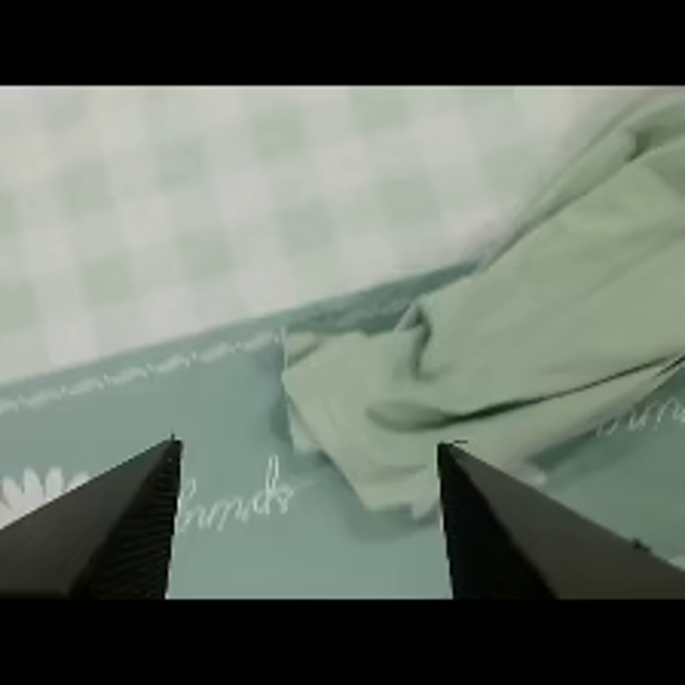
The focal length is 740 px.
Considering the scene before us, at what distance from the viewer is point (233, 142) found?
0.567 metres

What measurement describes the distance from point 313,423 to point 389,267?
0.417 ft

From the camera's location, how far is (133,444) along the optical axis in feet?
1.802

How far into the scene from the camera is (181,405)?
1.800 feet

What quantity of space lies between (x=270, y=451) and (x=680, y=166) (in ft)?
1.176

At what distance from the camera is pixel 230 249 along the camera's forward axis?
0.555 meters

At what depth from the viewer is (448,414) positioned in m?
0.522

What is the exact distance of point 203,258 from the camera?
1.828 ft

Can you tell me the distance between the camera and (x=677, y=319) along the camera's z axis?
0.512m

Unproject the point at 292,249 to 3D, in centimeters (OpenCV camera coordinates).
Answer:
(-2.0, -7.9, 54.9)

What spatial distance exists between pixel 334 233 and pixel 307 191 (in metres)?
0.040

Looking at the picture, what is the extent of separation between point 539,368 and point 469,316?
0.201ft

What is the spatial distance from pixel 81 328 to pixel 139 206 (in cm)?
10.5

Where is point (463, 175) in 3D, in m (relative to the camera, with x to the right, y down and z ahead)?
(0.106, -0.132, 0.542)

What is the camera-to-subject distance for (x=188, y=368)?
21.68 inches

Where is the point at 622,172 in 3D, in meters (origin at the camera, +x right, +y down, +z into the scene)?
(0.219, -0.131, 0.529)

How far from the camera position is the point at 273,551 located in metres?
0.532

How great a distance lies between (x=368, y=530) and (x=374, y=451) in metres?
0.056
